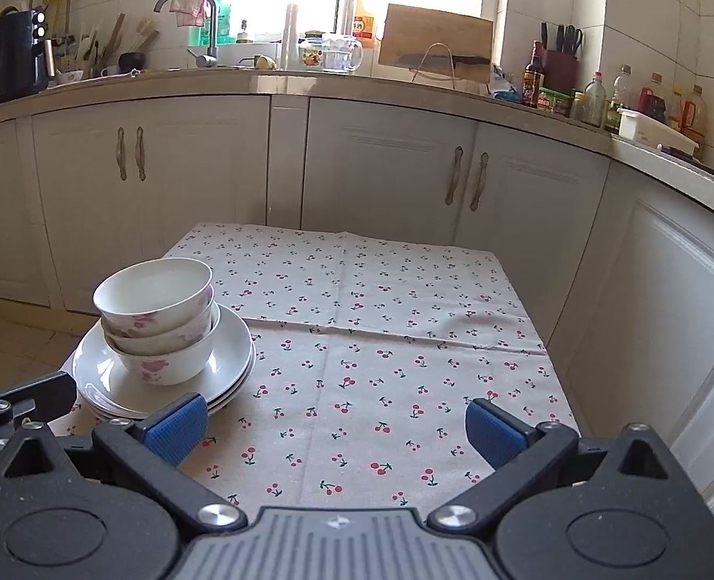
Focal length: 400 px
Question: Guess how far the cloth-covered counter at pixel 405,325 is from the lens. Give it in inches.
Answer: approx. 19.5 in

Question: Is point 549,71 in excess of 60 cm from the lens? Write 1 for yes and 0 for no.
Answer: 1

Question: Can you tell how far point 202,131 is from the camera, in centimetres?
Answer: approx. 85.1 cm

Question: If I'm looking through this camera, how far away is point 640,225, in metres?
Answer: approx. 0.726 m

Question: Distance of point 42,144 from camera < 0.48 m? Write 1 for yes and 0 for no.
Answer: 0

